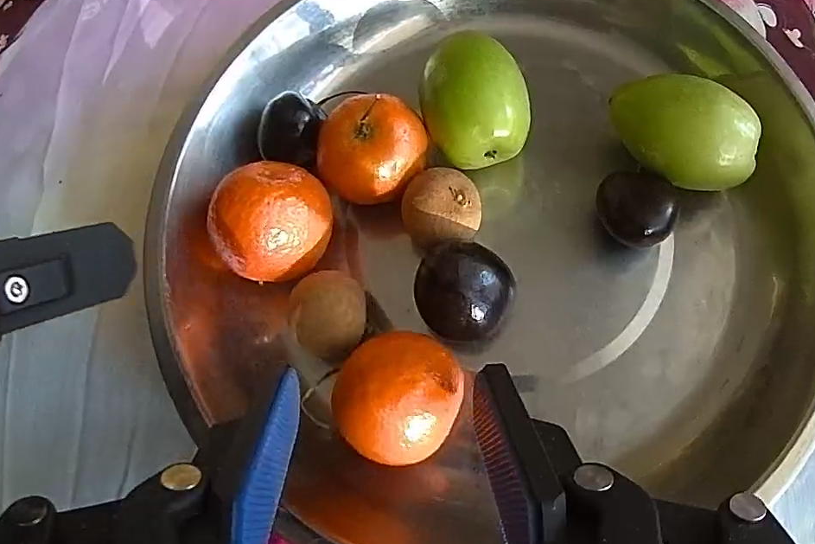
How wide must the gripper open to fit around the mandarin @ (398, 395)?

3.3 cm

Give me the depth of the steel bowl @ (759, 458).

10.8 cm

